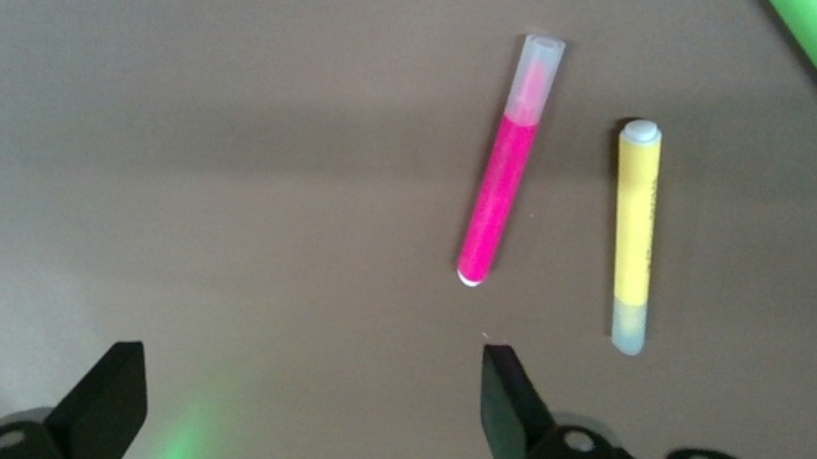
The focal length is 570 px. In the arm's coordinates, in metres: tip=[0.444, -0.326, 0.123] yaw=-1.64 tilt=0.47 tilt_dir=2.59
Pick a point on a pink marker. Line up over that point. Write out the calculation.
Pink marker: pixel (543, 52)
Where the gripper would land: (389, 160)
Offset right in the image ~ 0.063 m
Offset up in the image ~ 0.061 m
Image right, in the arm's axes = (cos(yaw), sin(yaw)) = (cos(-1.64), sin(-1.64)) = (-0.069, -0.998)
Image up, in the arm's axes = (-sin(yaw), cos(yaw)) = (0.998, -0.069)
Move = offset right * image right + offset up * image up = 0.063 * (-0.069, -0.998) + 0.061 * (0.998, -0.069) = (0.057, -0.067) m
New position = tip + move = (0.444, -0.326) + (0.057, -0.067) = (0.501, -0.393) m
Length of the move = sqrt(0.057**2 + (-0.067)**2) = 0.088 m
Lined up already (within 0.02 m)? 0.088 >= 0.02, so no
